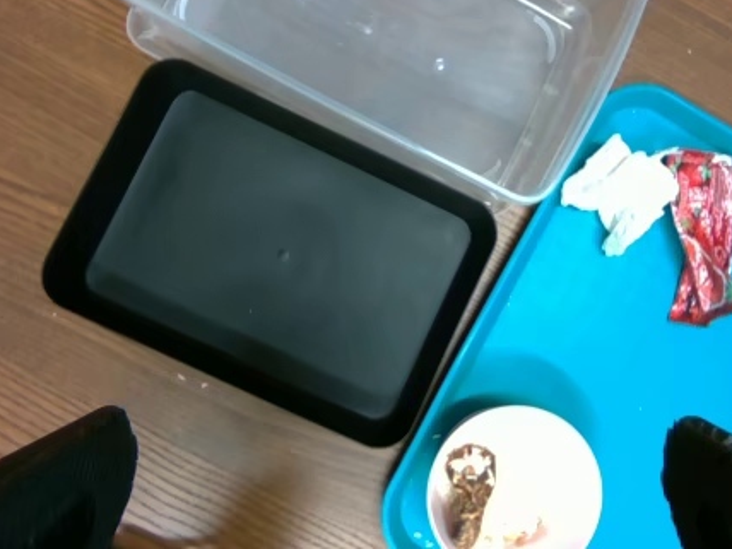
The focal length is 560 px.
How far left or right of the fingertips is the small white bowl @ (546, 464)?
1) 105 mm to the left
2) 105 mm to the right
2) 105 mm to the right

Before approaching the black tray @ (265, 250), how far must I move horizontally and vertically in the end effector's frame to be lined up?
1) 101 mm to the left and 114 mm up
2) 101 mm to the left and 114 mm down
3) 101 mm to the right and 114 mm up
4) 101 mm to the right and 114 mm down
2) 101 mm to the left and 114 mm down

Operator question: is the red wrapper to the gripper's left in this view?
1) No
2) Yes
1) No

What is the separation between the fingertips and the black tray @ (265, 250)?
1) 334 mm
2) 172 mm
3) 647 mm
1) 334 mm

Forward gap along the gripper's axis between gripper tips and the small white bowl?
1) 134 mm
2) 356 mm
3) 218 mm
3) 218 mm

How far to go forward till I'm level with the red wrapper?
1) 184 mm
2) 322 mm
2) 322 mm

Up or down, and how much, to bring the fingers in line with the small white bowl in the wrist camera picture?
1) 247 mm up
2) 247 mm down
2) 247 mm down

